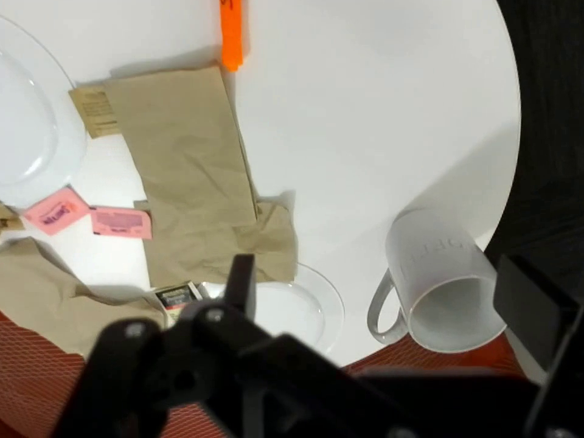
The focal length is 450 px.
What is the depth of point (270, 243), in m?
0.465
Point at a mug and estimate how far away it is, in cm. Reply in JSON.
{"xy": [440, 274], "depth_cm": 35.7}
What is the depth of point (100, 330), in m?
0.529
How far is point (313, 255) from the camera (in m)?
0.483
